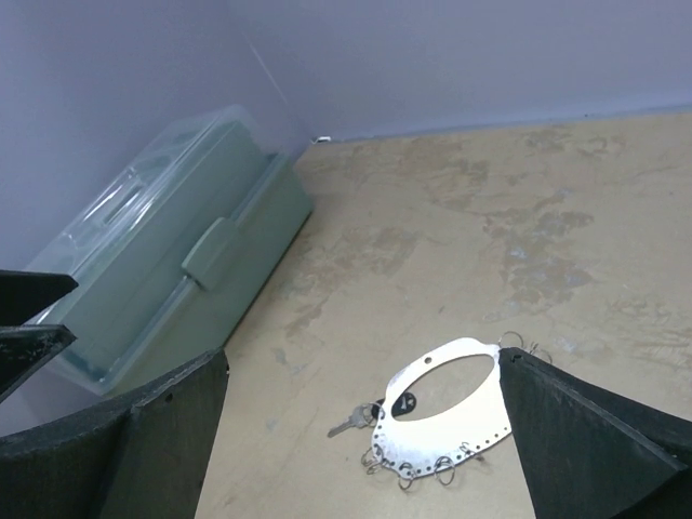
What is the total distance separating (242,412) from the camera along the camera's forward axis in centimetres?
57.1

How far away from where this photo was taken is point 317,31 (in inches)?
31.60

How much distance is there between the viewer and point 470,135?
732 millimetres

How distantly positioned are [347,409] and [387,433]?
0.198 ft

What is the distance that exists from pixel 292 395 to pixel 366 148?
489 mm

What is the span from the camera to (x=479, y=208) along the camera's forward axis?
61.1 cm

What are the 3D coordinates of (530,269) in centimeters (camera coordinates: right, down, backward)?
(20.2, 1.1, -50.5)

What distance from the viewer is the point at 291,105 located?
0.991 metres

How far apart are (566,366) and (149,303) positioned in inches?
18.68

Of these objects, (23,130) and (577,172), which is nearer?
(577,172)

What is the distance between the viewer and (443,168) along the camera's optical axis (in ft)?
2.319

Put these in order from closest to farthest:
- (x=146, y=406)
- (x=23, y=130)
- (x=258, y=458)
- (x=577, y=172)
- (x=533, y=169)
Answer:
(x=146, y=406), (x=258, y=458), (x=577, y=172), (x=533, y=169), (x=23, y=130)

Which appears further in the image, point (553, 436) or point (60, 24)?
point (60, 24)

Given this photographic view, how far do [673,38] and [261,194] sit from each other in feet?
1.829

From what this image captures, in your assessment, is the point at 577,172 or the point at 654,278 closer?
the point at 654,278

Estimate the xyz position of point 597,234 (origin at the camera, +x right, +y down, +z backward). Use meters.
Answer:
(0.271, -0.027, -0.491)

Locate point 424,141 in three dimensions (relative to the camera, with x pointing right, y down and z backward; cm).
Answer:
(13.2, -19.8, -78.6)

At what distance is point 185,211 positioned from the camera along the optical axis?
622 millimetres

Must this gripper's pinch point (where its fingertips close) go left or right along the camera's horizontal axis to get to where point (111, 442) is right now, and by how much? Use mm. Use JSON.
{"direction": "left", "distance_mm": 47}

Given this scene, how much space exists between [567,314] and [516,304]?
0.053m

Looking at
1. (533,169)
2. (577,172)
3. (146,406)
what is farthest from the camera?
(533,169)

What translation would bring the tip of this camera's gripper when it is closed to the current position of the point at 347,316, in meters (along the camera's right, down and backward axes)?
(-0.003, 0.044, -0.448)

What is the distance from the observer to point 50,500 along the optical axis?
0.221ft

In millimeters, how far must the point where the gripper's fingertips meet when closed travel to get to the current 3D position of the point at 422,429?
329

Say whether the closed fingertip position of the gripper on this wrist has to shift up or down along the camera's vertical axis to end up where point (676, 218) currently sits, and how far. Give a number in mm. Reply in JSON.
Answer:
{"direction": "up", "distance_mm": 69}

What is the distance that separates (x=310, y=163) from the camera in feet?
3.058

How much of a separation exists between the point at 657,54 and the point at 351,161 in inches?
19.02
